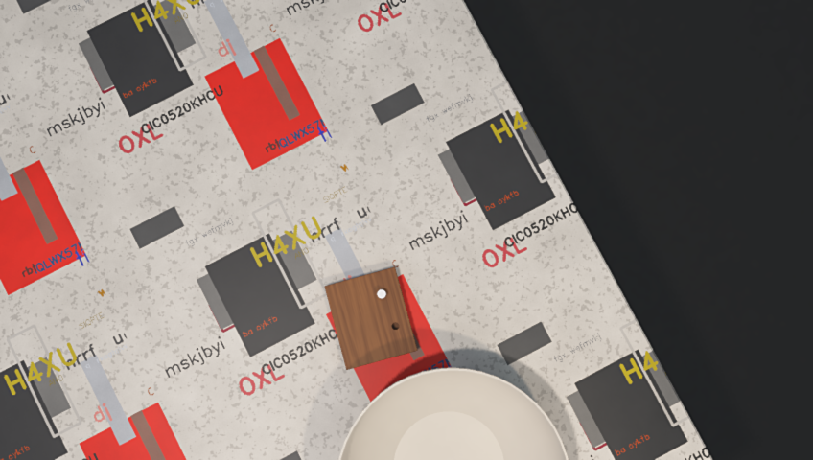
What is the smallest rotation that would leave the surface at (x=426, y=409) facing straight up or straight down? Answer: 34 degrees.
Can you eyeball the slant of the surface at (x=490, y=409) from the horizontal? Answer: 38 degrees.
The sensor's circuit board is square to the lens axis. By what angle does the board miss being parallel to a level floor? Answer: 4 degrees.
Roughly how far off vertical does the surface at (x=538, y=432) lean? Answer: 34 degrees.
